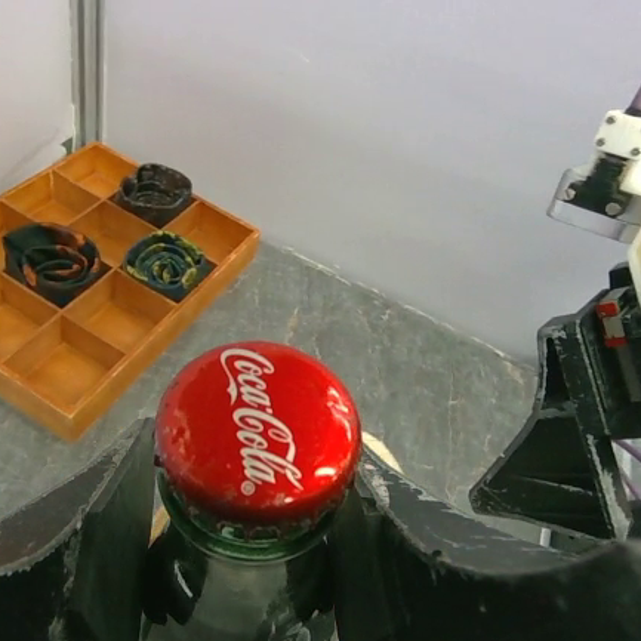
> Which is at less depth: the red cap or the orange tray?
the red cap
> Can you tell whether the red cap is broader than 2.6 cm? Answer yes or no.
yes
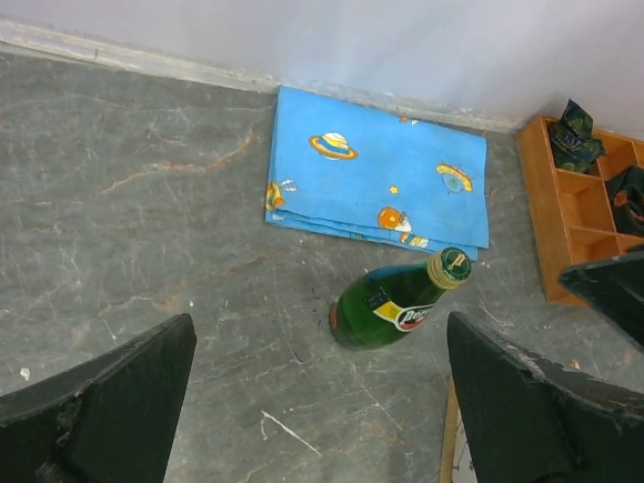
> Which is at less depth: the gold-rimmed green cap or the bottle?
the gold-rimmed green cap
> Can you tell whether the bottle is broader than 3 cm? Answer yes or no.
yes
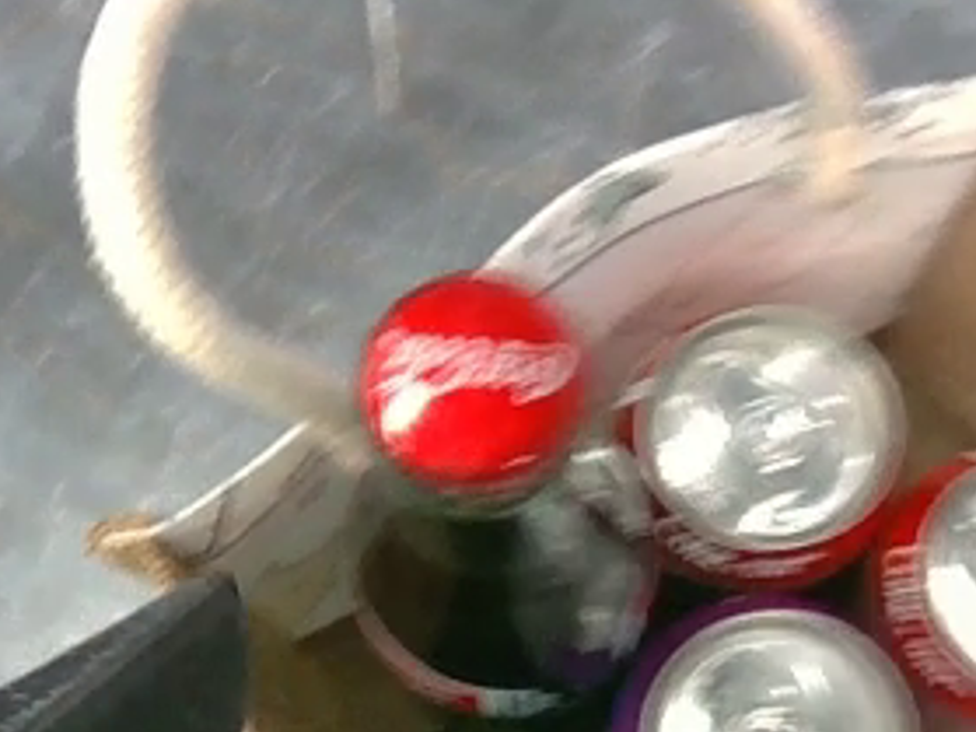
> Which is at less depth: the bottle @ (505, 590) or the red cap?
the red cap
